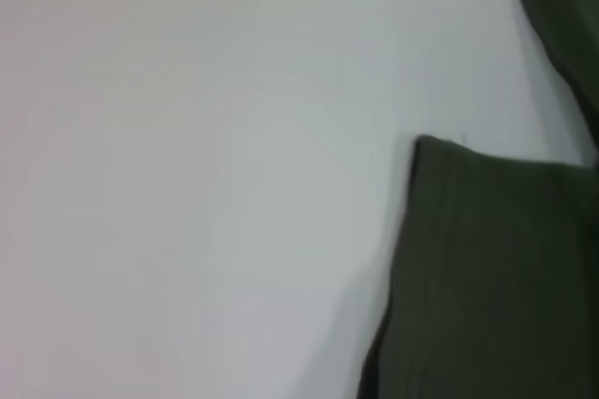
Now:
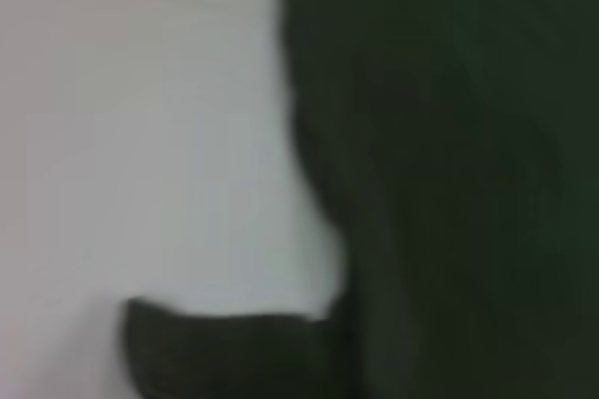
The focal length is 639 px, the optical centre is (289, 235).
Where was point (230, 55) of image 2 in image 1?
out of view
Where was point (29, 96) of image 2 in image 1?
out of view
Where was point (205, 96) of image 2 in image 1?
out of view
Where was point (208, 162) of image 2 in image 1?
out of view
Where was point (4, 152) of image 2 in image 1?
out of view
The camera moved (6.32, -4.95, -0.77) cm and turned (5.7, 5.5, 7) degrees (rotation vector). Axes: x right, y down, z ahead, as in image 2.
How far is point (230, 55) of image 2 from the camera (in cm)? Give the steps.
In image 1: out of view, so can't triangulate
Depth ≈ 35.7 cm
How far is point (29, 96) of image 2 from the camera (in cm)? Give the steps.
In image 1: out of view, so can't triangulate
Depth ≈ 30.8 cm
